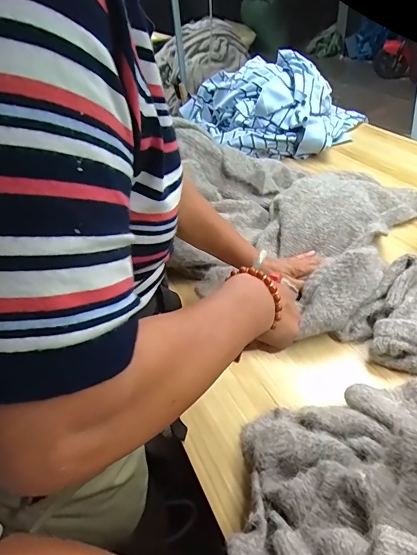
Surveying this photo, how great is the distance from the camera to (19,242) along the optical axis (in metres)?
0.165

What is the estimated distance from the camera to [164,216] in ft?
1.032

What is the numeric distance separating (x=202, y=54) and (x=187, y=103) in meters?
1.470

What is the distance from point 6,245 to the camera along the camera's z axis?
16.3 centimetres

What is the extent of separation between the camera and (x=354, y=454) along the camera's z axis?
409 millimetres

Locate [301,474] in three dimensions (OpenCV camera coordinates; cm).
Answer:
(9.6, 20.4, 41.2)

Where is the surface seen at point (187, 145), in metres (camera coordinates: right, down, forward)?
(-0.046, -0.292, 0.877)

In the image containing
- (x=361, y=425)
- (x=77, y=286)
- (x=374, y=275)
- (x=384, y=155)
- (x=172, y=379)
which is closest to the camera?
(x=77, y=286)

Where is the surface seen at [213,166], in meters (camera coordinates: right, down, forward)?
(0.011, -0.248, 0.885)

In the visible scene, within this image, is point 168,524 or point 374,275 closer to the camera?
point 374,275

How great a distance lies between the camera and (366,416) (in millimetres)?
437

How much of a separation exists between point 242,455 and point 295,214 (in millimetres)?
447

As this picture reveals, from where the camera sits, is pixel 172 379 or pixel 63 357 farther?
pixel 172 379

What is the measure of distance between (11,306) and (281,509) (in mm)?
355

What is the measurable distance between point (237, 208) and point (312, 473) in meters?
0.565

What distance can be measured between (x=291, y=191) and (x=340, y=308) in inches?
11.96

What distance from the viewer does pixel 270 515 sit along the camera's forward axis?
0.398 metres

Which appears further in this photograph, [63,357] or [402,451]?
[402,451]

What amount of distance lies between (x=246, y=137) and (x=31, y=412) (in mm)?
1067

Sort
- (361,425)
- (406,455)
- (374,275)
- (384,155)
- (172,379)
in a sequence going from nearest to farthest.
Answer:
(172,379) < (406,455) < (361,425) < (374,275) < (384,155)

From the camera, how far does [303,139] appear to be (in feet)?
3.664

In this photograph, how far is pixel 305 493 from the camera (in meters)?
0.394

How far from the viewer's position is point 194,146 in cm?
87.6
